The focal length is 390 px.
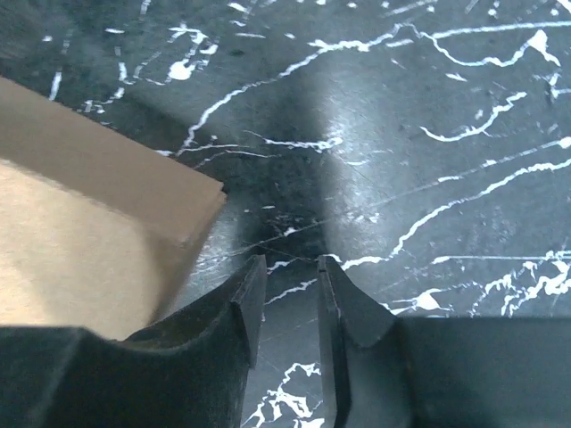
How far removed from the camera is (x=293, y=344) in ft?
0.543

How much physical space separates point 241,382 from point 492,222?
11.5 cm

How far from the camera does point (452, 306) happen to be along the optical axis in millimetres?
161

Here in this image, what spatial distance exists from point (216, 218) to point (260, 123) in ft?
0.124

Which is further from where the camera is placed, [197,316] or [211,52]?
[211,52]

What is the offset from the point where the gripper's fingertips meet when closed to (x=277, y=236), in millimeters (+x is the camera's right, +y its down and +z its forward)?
(-4, -10, 3)

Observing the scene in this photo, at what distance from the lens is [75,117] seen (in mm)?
137

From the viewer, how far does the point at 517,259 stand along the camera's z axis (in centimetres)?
15.6

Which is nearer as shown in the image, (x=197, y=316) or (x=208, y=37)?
(x=197, y=316)

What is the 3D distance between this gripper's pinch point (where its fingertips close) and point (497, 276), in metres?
0.089

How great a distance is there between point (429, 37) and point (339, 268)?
86mm

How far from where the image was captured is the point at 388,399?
0.043 metres

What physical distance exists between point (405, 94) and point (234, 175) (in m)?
0.069

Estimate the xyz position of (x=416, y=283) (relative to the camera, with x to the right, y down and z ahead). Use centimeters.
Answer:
(5.5, 2.9, 15.8)

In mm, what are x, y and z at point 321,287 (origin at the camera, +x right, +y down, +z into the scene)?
(11, 22, 113)

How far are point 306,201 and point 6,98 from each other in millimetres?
103

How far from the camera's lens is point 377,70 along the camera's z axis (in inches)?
5.31

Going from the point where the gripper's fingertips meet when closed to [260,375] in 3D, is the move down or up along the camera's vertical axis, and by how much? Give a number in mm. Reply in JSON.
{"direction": "down", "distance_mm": 52}

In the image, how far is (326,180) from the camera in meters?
0.146

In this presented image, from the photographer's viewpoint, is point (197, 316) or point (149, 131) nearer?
point (197, 316)

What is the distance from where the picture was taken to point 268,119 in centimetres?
13.9

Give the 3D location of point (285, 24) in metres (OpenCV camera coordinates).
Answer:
(0.000, -0.064, 0.131)

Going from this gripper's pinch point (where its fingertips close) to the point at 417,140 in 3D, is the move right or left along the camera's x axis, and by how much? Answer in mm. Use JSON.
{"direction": "right", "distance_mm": 48}

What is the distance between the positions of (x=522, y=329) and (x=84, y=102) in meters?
0.147

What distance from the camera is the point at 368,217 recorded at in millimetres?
150
